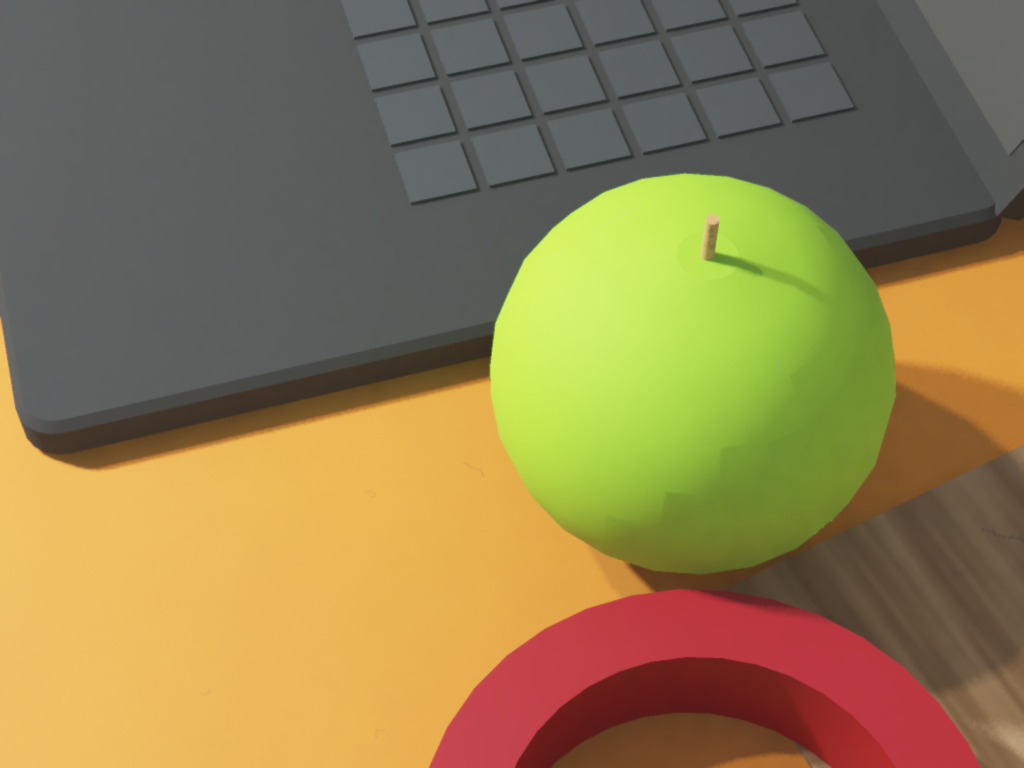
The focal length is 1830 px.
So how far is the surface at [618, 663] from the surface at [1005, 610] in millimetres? 89 millimetres
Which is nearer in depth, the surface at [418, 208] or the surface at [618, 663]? the surface at [618, 663]
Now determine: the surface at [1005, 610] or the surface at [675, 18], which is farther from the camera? the surface at [675, 18]
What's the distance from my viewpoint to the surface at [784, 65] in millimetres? 454 millimetres
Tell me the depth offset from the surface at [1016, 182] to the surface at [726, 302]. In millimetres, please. -92 millimetres
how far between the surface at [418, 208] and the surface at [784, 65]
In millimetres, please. 101 millimetres
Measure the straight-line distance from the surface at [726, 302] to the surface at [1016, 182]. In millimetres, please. 124 millimetres
